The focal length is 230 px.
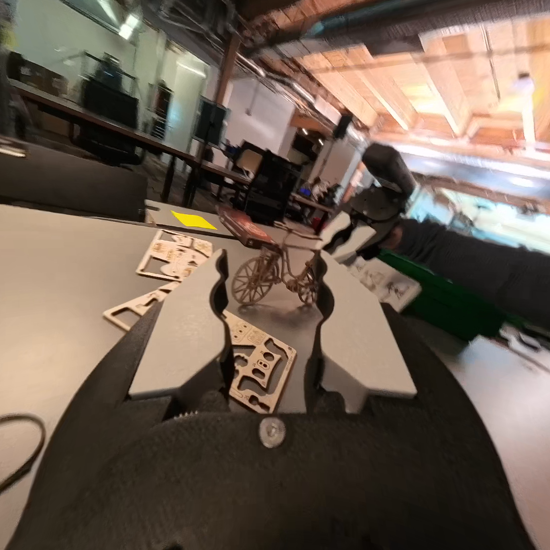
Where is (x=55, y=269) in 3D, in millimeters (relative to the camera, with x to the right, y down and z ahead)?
(-216, -5, 227)

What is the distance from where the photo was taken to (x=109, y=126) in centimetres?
165.6

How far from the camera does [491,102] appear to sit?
166.76 inches

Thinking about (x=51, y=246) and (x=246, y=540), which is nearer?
(x=246, y=540)

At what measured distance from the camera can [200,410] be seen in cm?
6.3

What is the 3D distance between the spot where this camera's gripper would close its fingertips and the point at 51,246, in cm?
27.1

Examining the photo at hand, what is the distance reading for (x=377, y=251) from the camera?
357 mm

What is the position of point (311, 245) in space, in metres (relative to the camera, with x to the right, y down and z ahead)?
(0.116, -0.092, 0.733)

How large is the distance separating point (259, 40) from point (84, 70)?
3231 mm

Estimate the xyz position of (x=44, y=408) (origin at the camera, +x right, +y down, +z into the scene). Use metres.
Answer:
(-0.129, 0.075, 0.129)

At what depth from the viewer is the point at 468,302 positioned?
1.516ft

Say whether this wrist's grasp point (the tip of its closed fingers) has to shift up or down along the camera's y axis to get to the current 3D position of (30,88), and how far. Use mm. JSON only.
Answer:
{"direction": "up", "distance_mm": 1263}

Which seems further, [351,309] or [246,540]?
[351,309]

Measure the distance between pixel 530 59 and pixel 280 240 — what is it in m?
4.357

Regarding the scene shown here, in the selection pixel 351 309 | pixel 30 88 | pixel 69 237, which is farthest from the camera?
pixel 30 88

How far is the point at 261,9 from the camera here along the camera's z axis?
11.265ft

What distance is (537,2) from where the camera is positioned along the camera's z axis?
165.2cm

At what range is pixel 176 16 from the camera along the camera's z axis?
4.012 metres

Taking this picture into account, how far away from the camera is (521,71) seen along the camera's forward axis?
2908 millimetres

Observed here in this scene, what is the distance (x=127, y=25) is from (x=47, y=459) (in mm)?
6736

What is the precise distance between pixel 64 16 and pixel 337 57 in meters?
4.671

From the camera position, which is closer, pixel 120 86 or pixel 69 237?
pixel 69 237

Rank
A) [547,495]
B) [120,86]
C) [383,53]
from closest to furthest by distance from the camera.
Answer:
[547,495], [383,53], [120,86]

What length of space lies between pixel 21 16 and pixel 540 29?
7.092 meters

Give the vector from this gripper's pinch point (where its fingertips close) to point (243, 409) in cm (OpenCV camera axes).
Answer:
(-2.4, 11.6, 2.1)

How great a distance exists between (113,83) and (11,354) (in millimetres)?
6404

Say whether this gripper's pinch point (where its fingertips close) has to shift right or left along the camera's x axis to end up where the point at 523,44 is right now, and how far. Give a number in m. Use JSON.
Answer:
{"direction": "right", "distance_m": 2.765}
